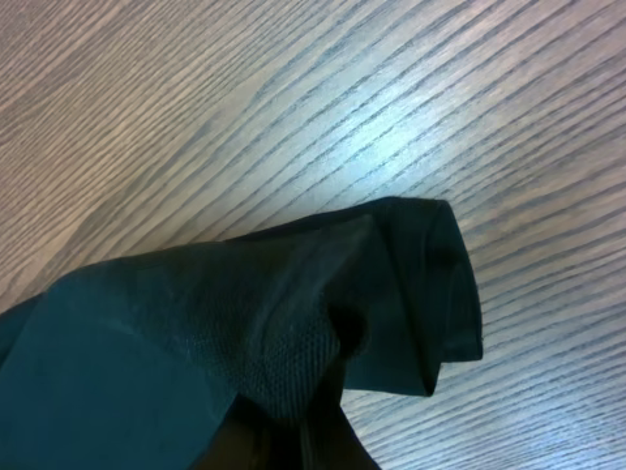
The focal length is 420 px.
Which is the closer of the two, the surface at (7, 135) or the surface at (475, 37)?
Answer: surface at (475, 37)
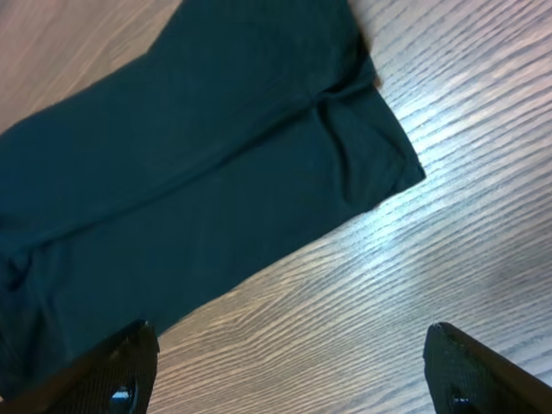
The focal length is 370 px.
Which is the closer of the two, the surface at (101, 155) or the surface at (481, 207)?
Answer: surface at (481, 207)
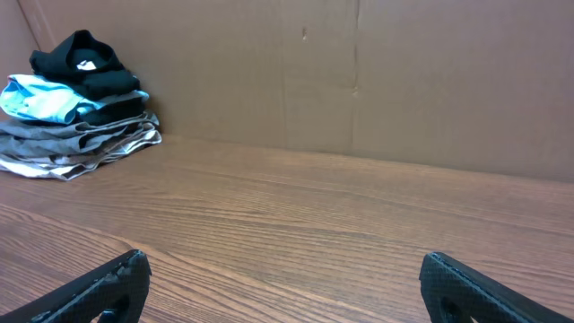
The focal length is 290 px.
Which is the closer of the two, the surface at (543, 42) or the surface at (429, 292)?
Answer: surface at (429, 292)
